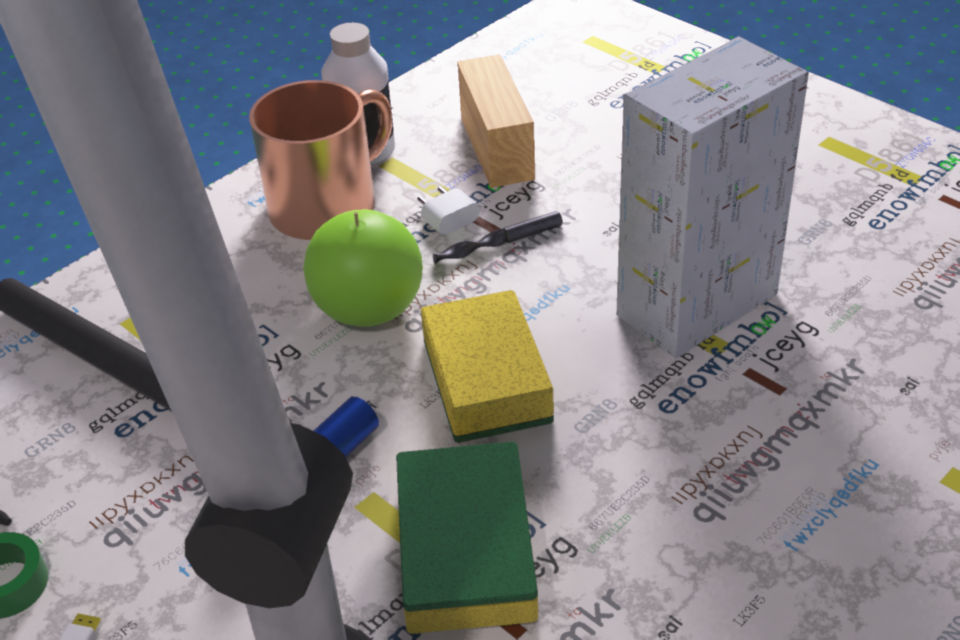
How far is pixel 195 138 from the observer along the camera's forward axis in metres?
2.736

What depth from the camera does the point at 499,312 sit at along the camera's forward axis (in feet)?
2.884

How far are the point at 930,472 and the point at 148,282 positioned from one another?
0.525 m

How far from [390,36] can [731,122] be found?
2.318 m

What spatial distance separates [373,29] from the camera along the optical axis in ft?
9.955

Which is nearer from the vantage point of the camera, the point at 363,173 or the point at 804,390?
the point at 804,390

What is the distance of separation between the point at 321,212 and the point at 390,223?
10.5 centimetres

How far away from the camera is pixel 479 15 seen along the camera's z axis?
10.038 feet

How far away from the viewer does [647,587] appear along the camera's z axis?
2.453 feet

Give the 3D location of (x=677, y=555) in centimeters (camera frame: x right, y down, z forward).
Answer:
(11.5, 13.7, 76.3)

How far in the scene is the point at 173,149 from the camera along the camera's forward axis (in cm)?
45.1

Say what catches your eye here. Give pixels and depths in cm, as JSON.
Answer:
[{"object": "sponge", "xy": [487, 366], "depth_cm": 84.1}]

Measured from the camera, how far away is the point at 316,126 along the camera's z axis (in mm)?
1024

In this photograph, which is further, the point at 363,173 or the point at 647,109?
the point at 363,173

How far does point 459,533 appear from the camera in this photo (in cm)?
74.8

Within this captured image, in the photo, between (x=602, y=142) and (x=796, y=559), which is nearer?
(x=796, y=559)

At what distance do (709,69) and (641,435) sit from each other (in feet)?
0.765

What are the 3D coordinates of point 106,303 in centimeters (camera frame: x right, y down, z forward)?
(-27.2, -1.2, 95.4)
